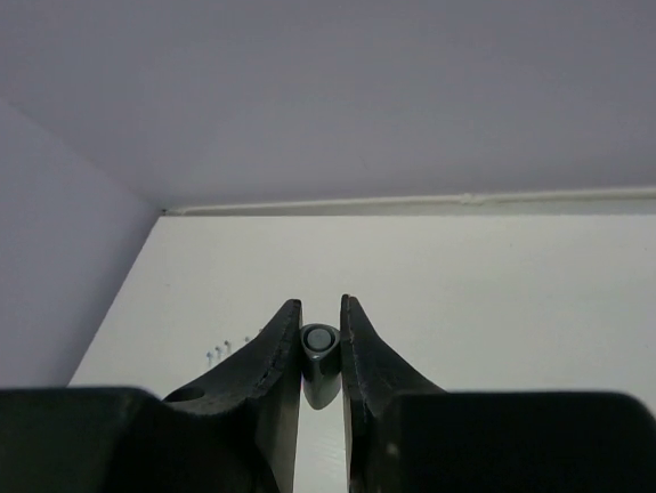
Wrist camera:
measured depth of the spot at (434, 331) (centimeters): 45.0
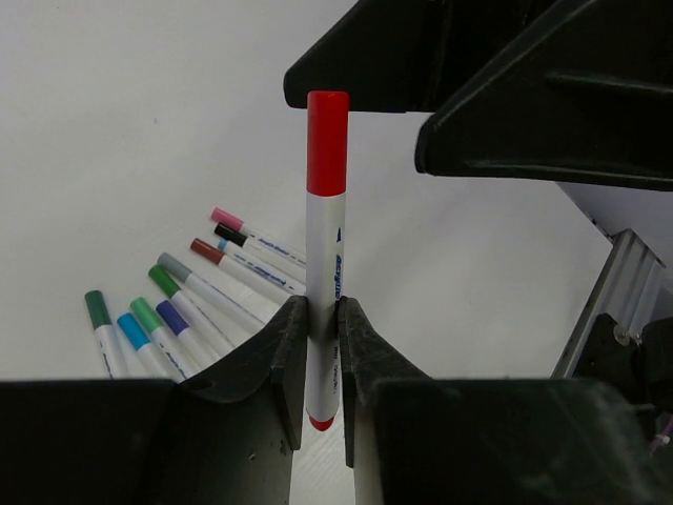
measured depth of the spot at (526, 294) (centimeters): 52.6
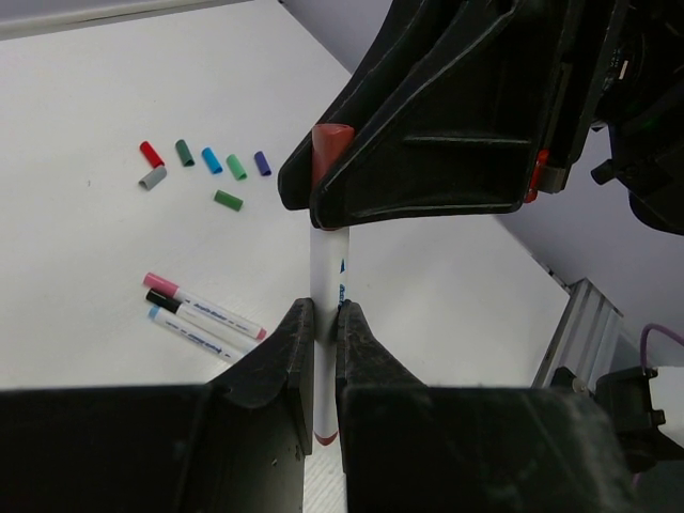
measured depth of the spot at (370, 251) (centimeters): 52.4
